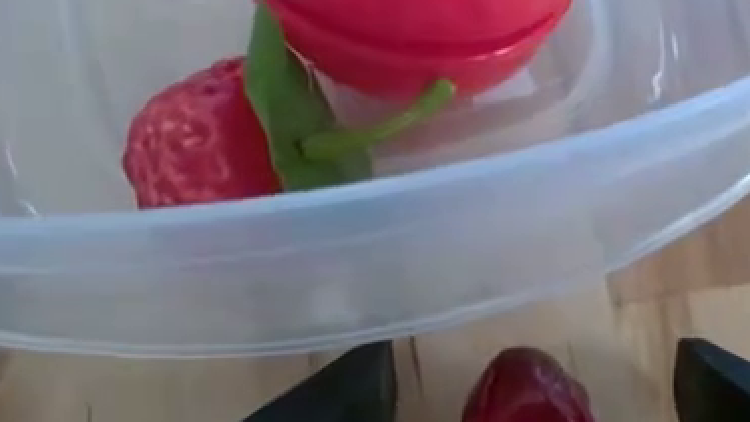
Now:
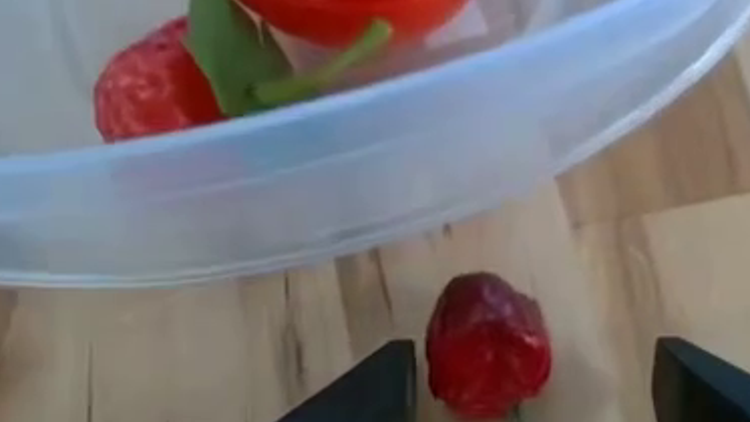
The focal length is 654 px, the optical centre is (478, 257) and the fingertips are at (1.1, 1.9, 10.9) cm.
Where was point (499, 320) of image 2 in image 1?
[544, 404]
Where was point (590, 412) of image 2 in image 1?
out of view
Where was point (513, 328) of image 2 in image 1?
[558, 414]
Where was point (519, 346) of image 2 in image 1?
out of view
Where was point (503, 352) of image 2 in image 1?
out of view
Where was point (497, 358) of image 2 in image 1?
out of view
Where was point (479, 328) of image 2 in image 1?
[521, 411]
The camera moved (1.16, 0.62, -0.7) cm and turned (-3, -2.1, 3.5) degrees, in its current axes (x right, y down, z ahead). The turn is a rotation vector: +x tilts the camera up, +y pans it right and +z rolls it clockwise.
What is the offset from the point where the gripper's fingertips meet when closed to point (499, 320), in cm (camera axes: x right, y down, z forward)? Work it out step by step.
In image 1: (544, 404)
Lens distortion: small
With the camera's turn undone = (544, 404) rotated by (3, 2.1, -3.5) degrees = (575, 364)
Parallax in x = 575 − 499 = 76 px
Pixels from centre = 575 − 478 = 97 px
Depth = (focal length × move right − pixels from centre × move ahead) ÷ parallax = (654 × 1.16 − 97 × (-0.7)) ÷ 76 = (758.64 − (-67.9)) ÷ 76 = 826.54 ÷ 76 = 10.9 cm
Right of the camera = (x − centre x) × depth ÷ focal length = (499 − 478) × 10.9 ÷ 654 = 0.4 cm
Down from the camera = (y − centre y) × depth ÷ focal length = (320 − 257) × 10.9 ÷ 654 = 1.1 cm
From the fingertips = (right, down, depth) − fingertips = (0.4, 1.1, 10.9) − (1.1, 1.9, 10.9) = (-0.7, -0.8, 0.0) cm
Between the fingers? yes
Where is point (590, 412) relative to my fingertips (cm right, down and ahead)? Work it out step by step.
In image 1: out of view, so can't triangulate
Depth by eye ≈ 11.6 cm
Right of the camera = (x − centre x) × depth ÷ focal length = (590 − 478) × 11.6 ÷ 654 = 2.0 cm
Down from the camera = (y − centre y) × depth ÷ focal length = (412 − 257) × 11.6 ÷ 654 = 2.7 cm
From the fingertips = (right, down, depth) − fingertips = (2.0, 2.7, 11.6) − (1.1, 1.9, 10.9) = (0.9, 0.8, 0.7) cm
Between the fingers? maybe
